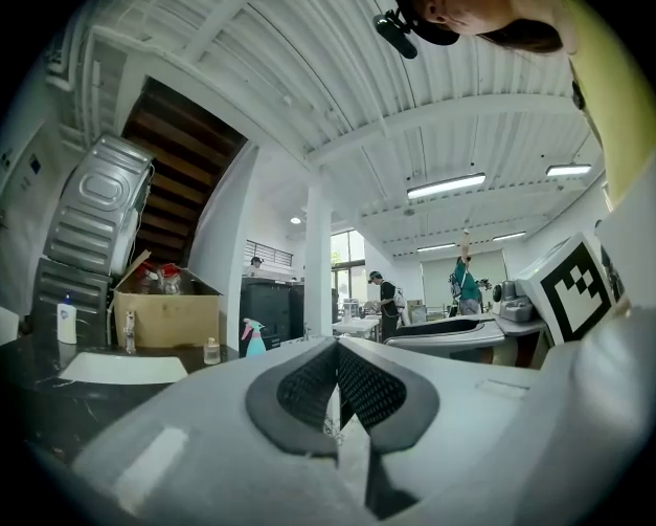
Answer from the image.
**Question:** Of the surface at (x=388, y=249) and the surface at (x=412, y=196), which lies nearer to the camera?
A. the surface at (x=388, y=249)
B. the surface at (x=412, y=196)
**Answer:** B

**Question:** How far off is the surface at (x=397, y=188) from whoever took this picture?
A. 1.50 metres
B. 3.78 metres
C. 2.38 metres
D. 0.94 metres
**Answer:** C

**Question:** Tell me which of the surface at (x=412, y=172) and the surface at (x=212, y=176) sits nearer to the lens.
A. the surface at (x=412, y=172)
B. the surface at (x=212, y=176)
**Answer:** B

**Question:** In this picture, how far from the camera is the surface at (x=224, y=355)?
A. 0.30 metres
B. 0.61 metres
**Answer:** B

**Question:** What distance separates the surface at (x=200, y=156) from the camera?
A. 2.24 metres
B. 1.25 metres
C. 7.15 metres
D. 4.00 metres
**Answer:** B

